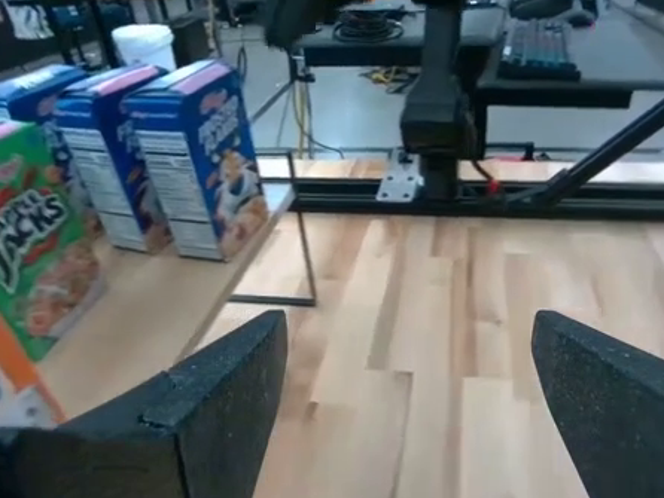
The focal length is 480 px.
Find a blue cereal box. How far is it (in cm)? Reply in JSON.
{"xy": [189, 115], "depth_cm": 29.4}
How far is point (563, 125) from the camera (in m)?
2.655
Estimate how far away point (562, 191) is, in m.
0.620
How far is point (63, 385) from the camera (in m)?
0.264
